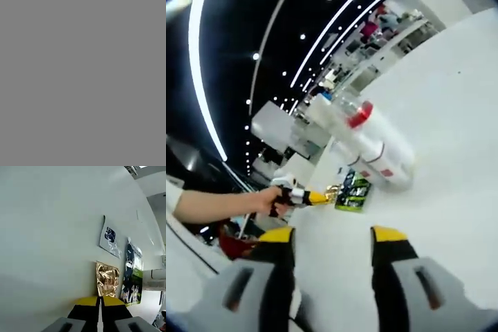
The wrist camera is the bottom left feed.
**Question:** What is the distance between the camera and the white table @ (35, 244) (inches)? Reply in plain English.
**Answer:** The white table @ (35, 244) is at a depth of 3 inches.

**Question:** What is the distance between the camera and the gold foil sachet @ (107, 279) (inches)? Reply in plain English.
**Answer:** The gold foil sachet @ (107, 279) is at a depth of 5 inches.

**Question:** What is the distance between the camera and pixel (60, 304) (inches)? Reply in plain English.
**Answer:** Pixel (60, 304) is at a depth of 3 inches.

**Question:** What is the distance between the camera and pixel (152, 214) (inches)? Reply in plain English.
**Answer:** Pixel (152, 214) is at a depth of 27 inches.

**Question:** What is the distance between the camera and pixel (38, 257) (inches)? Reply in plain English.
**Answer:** Pixel (38, 257) is at a depth of 3 inches.

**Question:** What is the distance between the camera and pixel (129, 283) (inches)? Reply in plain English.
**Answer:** Pixel (129, 283) is at a depth of 6 inches.

